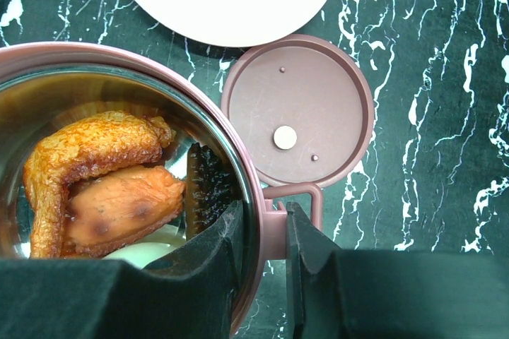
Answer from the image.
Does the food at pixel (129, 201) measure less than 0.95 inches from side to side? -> no
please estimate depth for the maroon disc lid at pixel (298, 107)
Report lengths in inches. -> ~11.5 inches
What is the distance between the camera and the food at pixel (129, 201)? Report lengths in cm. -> ~15.5 centimeters
